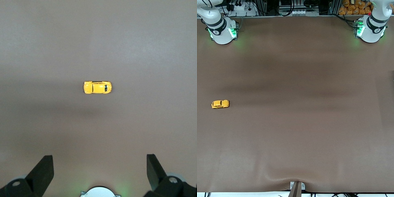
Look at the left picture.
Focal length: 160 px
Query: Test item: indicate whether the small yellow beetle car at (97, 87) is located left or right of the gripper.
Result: Left
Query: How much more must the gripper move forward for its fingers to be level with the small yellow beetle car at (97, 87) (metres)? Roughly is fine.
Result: 0.43 m
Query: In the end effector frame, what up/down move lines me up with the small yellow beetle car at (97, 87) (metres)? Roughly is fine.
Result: 0.05 m up
